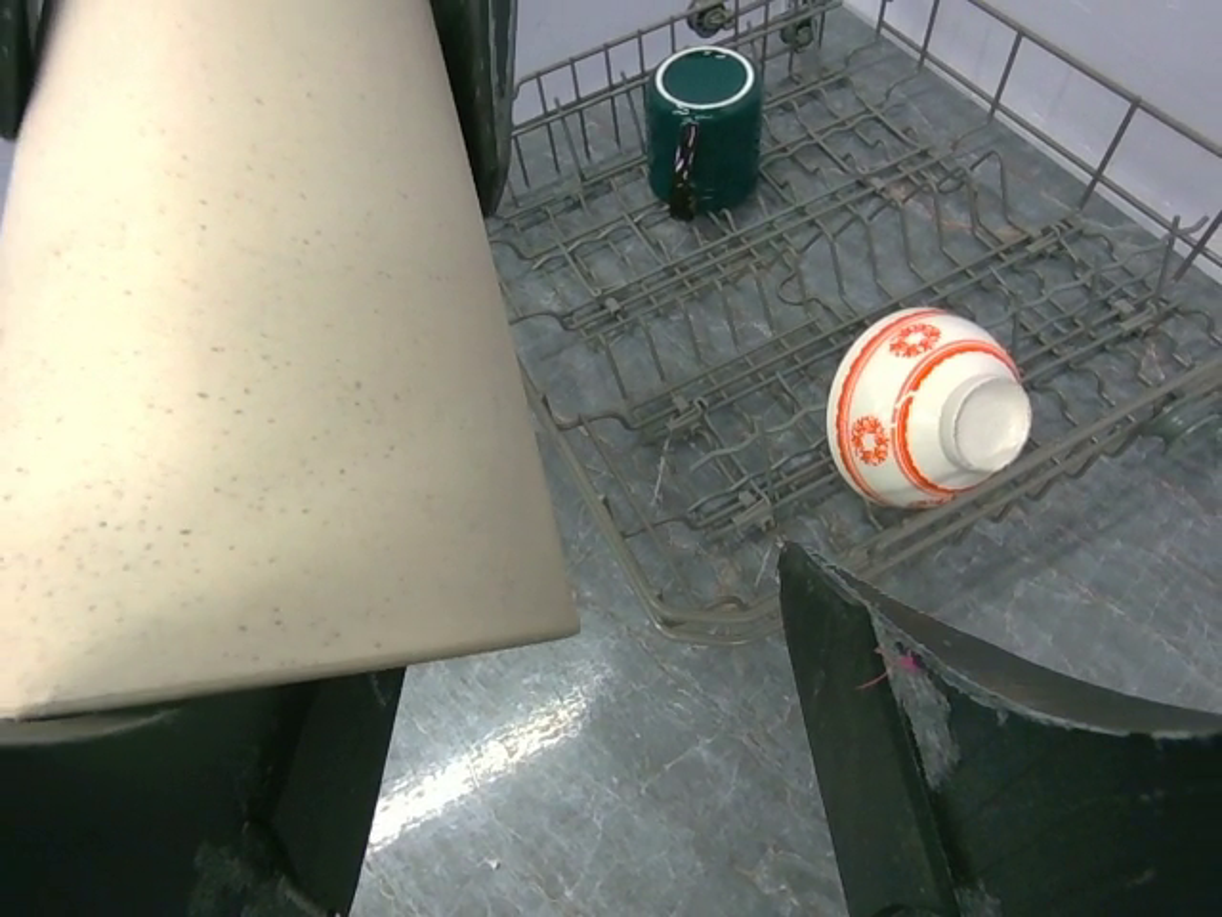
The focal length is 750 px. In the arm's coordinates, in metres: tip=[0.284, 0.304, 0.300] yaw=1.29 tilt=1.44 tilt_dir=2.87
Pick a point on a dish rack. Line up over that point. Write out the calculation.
Dish rack: pixel (764, 287)
Spot straight below the gripper: (597, 564)
Offset right in the picture ≈ 0.090 m
Offset up in the picture ≈ 0.339 m
Picture right, in the arm's axes = (cos(yaw), sin(yaw)) = (cos(1.29), sin(1.29)) = (0.277, 0.961)
Picture up, in the arm's axes = (-sin(yaw), cos(yaw)) = (-0.961, 0.277)
Move = offset right × picture right + offset up × picture up = 0.090 × (0.277, 0.961) + 0.339 × (-0.961, 0.277) = (-0.301, 0.180) m
Target = tip + move = (0.284, 0.304) + (-0.301, 0.180) = (-0.017, 0.484) m
Distance to move = √((-0.301)² + 0.180²) = 0.351 m
Lined up already (within 0.02 m)? 0.351 ≥ 0.02, so no
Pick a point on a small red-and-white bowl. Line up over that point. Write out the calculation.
Small red-and-white bowl: pixel (927, 405)
Spot straight below the gripper: (597, 564)
Offset right in the picture ≈ 0.143 m
Offset up in the picture ≈ 0.160 m
Picture right, in the arm's axes = (cos(yaw), sin(yaw)) = (cos(1.29), sin(1.29)) = (0.277, 0.961)
Picture up, in the arm's axes = (-sin(yaw), cos(yaw)) = (-0.961, 0.277)
Move = offset right × picture right + offset up × picture up = 0.143 × (0.277, 0.961) + 0.160 × (-0.961, 0.277) = (-0.114, 0.182) m
Target = tip + move = (0.284, 0.304) + (-0.114, 0.182) = (0.170, 0.486) m
Distance to move = √((-0.114)² + 0.182²) = 0.215 m
Lined up already (within 0.02 m)? 0.215 ≥ 0.02, so no
